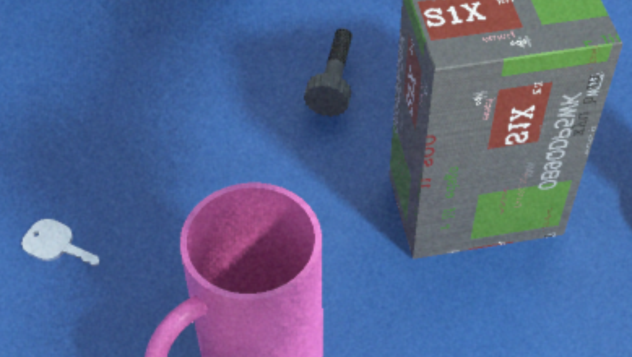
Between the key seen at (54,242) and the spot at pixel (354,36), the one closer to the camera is the key seen at (54,242).
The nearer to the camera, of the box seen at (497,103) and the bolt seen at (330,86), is the box.
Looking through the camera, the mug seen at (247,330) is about 19.8in away.
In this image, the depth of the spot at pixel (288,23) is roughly 29.2in.
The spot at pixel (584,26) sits 20.2in from the camera.
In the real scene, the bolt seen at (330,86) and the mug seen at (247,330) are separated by 8.3in, point to point.
